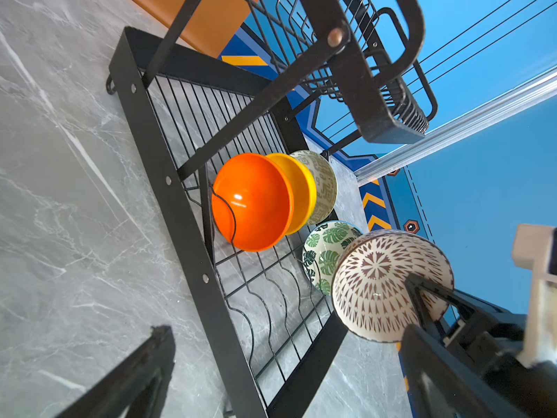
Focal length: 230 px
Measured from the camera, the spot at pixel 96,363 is 0.200 meters away.
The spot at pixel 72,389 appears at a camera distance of 0.186 meters.
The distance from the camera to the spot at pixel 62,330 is 0.192 meters.
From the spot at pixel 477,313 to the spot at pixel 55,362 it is 0.322 meters.
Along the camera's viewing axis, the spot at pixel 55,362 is 0.185 meters out.
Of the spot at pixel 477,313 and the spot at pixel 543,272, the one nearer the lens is the spot at pixel 543,272.
